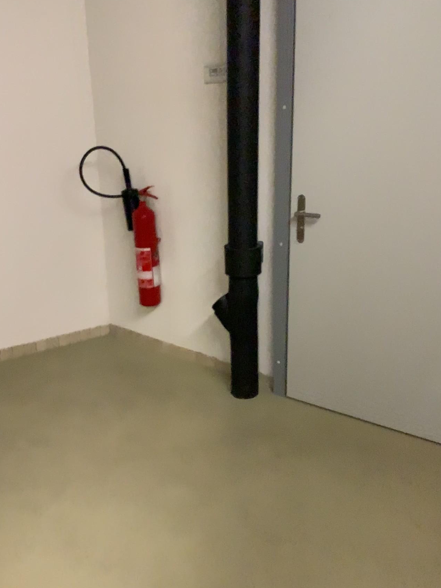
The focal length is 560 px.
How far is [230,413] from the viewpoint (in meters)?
2.88

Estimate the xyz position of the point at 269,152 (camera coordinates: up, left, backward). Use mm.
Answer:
(704, -244, -2764)

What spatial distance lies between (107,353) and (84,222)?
869mm

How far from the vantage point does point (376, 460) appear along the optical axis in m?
2.46

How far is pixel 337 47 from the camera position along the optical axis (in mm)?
2366

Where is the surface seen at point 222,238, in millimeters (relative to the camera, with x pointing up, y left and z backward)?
(308, -12, -3091)

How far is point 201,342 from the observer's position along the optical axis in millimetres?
3417

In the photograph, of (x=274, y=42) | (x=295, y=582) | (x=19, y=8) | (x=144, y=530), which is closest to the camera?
(x=295, y=582)

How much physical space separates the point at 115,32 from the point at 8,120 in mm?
808

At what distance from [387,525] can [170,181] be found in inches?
83.5

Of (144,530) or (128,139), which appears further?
(128,139)

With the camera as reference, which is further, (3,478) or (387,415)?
(387,415)

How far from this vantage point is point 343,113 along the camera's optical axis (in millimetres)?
2429

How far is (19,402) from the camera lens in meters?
3.02

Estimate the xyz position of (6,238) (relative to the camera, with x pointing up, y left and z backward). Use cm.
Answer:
(34, 130, -339)

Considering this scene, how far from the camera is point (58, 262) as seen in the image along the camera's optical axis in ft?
11.9

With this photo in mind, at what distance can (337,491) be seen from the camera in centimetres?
228

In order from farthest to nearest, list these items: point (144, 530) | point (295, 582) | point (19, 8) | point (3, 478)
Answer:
point (19, 8) → point (3, 478) → point (144, 530) → point (295, 582)

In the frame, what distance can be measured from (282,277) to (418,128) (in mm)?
1018

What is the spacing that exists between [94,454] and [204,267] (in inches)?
48.2

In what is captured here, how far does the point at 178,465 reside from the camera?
8.08 ft

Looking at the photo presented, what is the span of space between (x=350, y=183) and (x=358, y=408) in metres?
1.10

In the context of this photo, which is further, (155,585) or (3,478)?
(3,478)
